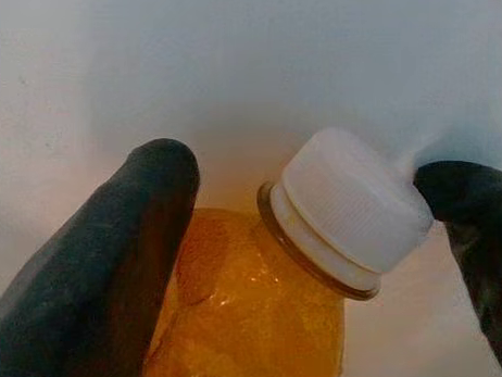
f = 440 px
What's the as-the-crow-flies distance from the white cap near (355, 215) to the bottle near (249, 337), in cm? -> About 2.9 cm
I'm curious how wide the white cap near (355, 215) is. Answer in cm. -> About 2.8 cm
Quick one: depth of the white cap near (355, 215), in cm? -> About 7.9 cm
